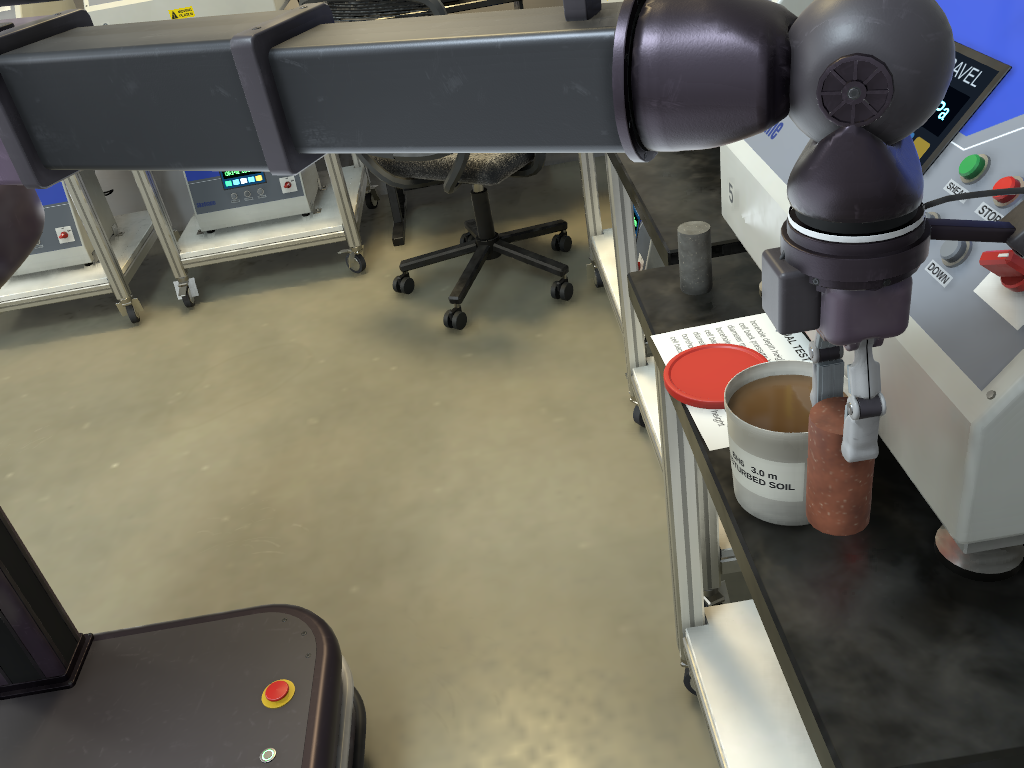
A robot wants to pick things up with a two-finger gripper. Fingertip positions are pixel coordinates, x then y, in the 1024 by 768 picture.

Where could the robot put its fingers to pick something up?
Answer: [[669, 254], [720, 251]]

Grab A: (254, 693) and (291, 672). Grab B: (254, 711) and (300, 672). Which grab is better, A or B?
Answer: B

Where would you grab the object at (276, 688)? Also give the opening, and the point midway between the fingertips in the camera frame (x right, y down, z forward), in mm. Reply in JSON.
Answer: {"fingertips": [[257, 702], [296, 681]], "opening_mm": 57, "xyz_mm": [-331, 435, 1266]}

